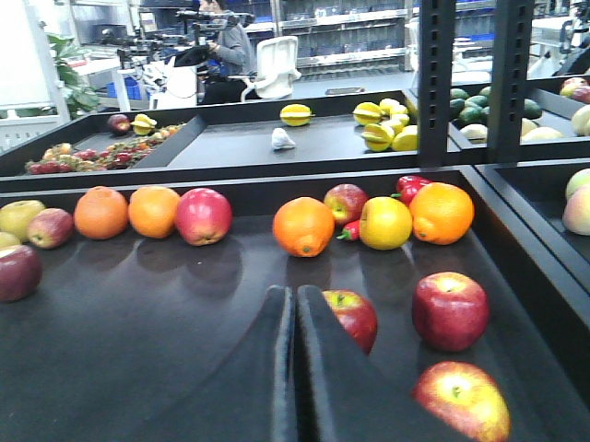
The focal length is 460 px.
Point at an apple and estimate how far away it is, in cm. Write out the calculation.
Location: (449, 303)
Edges: (450, 272), (450, 351)
Apparent size = 351 - 272 = 79 px
Physical size ≈ 8.4 cm
Depth = focal length × physical size / apparent size = 460 × 8.4 / 79 = 48.9 cm
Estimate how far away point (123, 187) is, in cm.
91.0
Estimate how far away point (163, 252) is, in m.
0.788
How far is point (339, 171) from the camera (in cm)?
95.9
